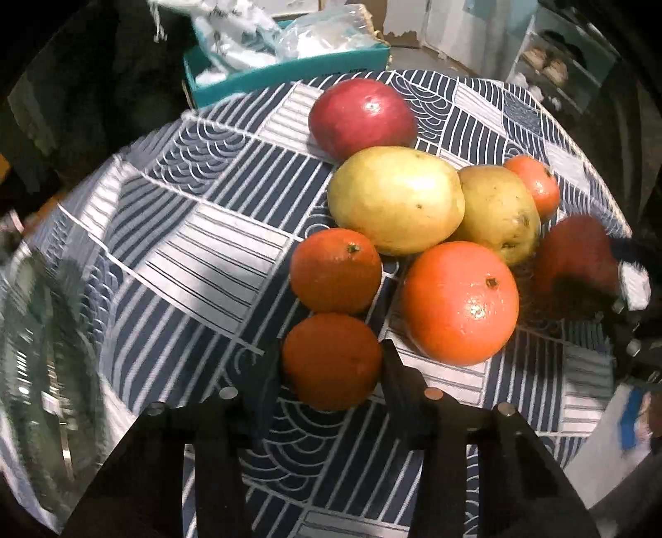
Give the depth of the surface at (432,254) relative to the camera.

Looks like 0.116 m.

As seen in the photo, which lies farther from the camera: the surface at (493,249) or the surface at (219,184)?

The surface at (219,184) is further.

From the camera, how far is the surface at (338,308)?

Maybe 0.117 m.

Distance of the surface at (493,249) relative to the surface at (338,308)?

My estimate is 0.093 m.

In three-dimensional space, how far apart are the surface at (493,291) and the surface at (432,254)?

Estimated: 0.035 m.

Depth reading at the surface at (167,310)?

It's 0.122 m away.

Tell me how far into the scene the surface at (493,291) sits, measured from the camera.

Around 0.096 m.

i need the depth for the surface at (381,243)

0.126 m, roughly.

